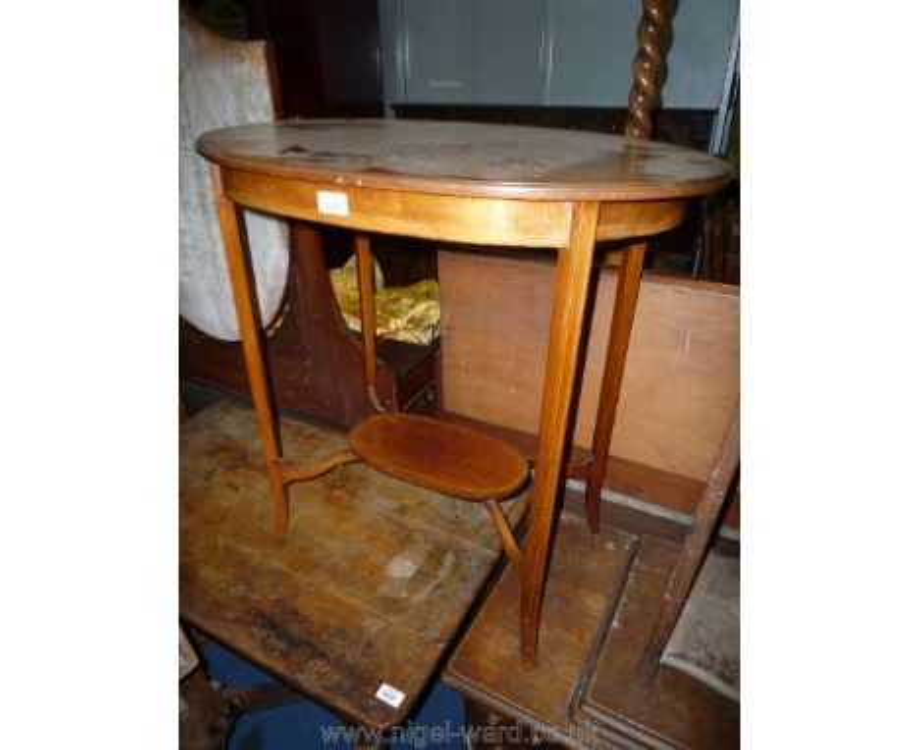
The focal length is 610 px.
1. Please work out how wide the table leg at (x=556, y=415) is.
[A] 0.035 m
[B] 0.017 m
A
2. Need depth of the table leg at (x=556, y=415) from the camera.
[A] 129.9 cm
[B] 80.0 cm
B
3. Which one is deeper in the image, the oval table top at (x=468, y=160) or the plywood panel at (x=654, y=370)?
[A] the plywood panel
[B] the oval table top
A
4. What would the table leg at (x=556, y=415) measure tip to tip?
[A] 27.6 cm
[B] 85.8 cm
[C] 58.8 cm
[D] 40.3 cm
C
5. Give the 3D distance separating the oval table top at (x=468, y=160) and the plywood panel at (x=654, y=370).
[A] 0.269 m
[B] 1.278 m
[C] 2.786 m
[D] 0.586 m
D
